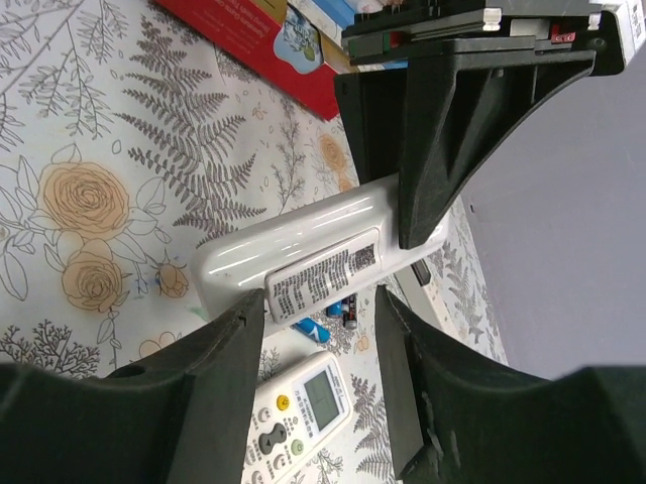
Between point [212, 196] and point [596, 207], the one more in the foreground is point [212, 196].
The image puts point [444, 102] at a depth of one hundred forty millimetres.
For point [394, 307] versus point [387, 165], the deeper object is point [387, 165].
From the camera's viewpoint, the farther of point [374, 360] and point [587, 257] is point [587, 257].
